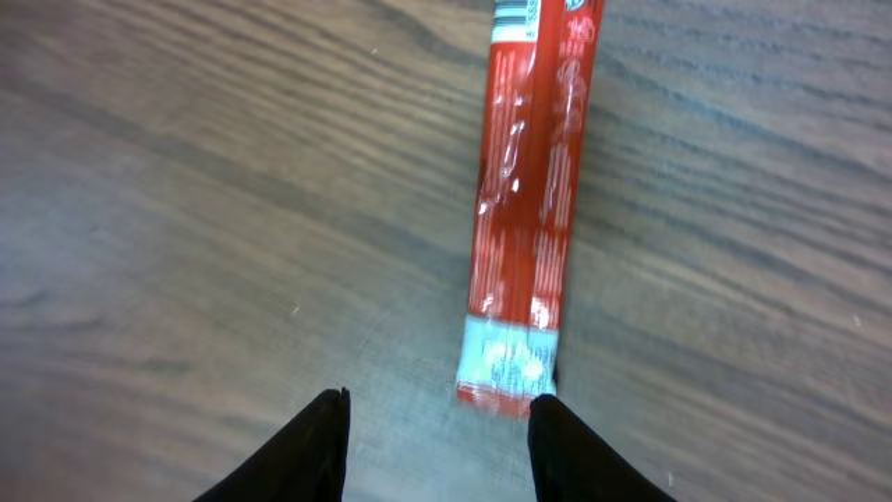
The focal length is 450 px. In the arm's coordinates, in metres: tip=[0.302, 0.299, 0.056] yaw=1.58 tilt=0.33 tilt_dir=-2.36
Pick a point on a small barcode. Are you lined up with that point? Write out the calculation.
Small barcode: pixel (516, 25)
Spot straight below the gripper: (481, 327)
Gap right in the picture ≈ 0.008 m
Gap up in the picture ≈ 0.090 m
Picture right, in the arm's axes = (cos(yaw), sin(yaw)) = (cos(1.58), sin(1.58)) = (-0.009, 1.000)
Picture up, in the arm's axes = (-sin(yaw), cos(yaw)) = (-1.000, -0.009)
Move = gap right × picture right + gap up × picture up = 0.008 × (-0.009, 1.000) + 0.090 × (-1.000, -0.009) = (-0.090, 0.007) m
New position = tip + move = (0.302, 0.299) + (-0.090, 0.007) = (0.212, 0.306) m
Distance to move = √((-0.090)² + 0.007²) = 0.090 m
Lined up (within 0.02 m)? 0.090 ≥ 0.02, so no
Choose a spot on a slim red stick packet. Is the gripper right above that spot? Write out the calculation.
Slim red stick packet: pixel (547, 28)
Spot straight below the gripper: (481, 327)
Gap right in the picture ≈ 0.016 m
Gap up in the picture ≈ 0.089 m
Picture right, in the arm's axes = (cos(yaw), sin(yaw)) = (cos(1.58), sin(1.58)) = (-0.009, 1.000)
Picture up, in the arm's axes = (-sin(yaw), cos(yaw)) = (-1.000, -0.009)
Move = gap right × picture right + gap up × picture up = 0.016 × (-0.009, 1.000) + 0.089 × (-1.000, -0.009) = (-0.089, 0.015) m
New position = tip + move = (0.302, 0.299) + (-0.089, 0.015) = (0.213, 0.314) m
Distance to move = √((-0.089)² + 0.015²) = 0.090 m
Lined up (within 0.02 m)? 0.090 ≥ 0.02, so no
